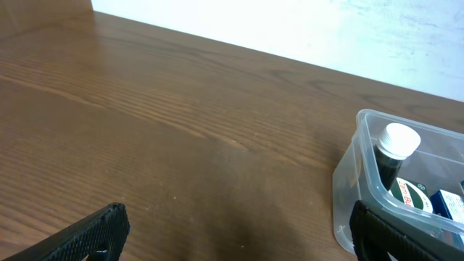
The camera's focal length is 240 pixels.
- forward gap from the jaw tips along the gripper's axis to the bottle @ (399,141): 0.11 m.
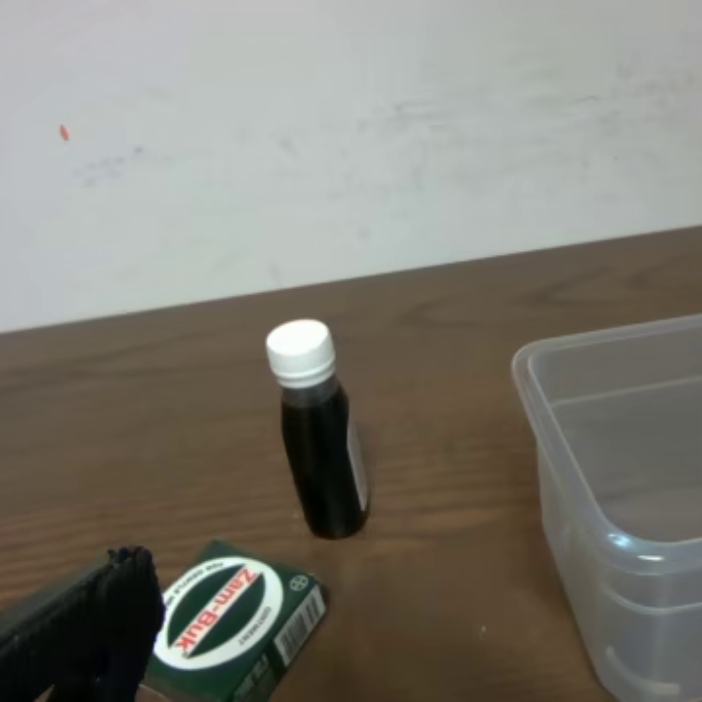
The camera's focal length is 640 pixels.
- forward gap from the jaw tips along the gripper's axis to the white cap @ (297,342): 0.20 m.
